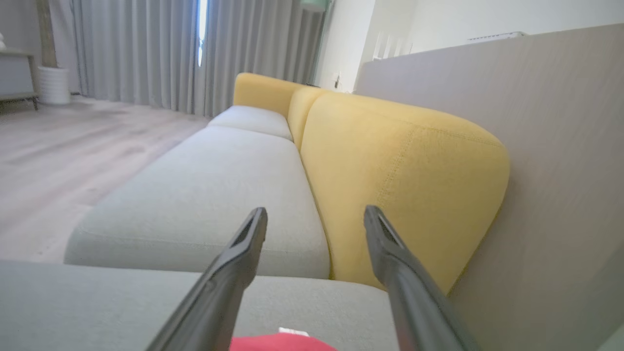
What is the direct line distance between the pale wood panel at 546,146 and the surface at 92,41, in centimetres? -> The distance is about 424.4 centimetres.
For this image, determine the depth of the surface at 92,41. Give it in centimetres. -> I'd estimate 274.1 centimetres.
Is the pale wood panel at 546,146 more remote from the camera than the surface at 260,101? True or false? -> false
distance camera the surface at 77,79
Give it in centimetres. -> It's roughly 285.1 centimetres from the lens.
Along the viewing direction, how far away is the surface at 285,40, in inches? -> Maybe 121.6 inches.
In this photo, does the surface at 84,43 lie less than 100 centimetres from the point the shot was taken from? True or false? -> false
